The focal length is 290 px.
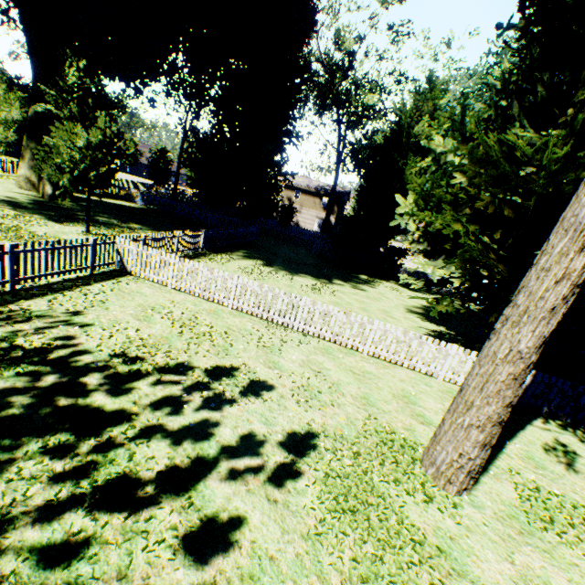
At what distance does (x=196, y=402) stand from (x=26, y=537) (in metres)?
2.86

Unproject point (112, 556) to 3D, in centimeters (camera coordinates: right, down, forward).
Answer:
(-204, 299, 332)

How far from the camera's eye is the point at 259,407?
621 centimetres

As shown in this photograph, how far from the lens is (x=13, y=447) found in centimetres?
416

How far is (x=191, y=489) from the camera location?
4227 mm

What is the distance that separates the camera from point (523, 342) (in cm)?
458

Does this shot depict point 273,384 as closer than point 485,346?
No

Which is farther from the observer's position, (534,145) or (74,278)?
(534,145)

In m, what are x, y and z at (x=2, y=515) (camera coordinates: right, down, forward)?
(-3.36, 2.58, 3.38)

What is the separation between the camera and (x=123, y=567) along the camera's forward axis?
3.25 meters

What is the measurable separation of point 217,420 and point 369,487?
2974 mm

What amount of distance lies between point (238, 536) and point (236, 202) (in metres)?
27.2

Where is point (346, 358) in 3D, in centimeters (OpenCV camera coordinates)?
(174, 212, 934)

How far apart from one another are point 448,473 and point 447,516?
26.7 inches

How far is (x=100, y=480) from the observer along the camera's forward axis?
4043 mm

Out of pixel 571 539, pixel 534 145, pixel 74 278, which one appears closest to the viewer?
pixel 571 539

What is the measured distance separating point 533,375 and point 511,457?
330 cm

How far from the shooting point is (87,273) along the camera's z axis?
34.1 feet

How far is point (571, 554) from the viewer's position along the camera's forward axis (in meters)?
4.81

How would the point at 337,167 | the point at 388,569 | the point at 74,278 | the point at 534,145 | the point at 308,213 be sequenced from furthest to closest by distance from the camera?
1. the point at 308,213
2. the point at 337,167
3. the point at 534,145
4. the point at 74,278
5. the point at 388,569

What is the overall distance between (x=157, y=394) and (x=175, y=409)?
550 mm

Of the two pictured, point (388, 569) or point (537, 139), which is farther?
point (537, 139)

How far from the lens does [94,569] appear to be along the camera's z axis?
316 centimetres
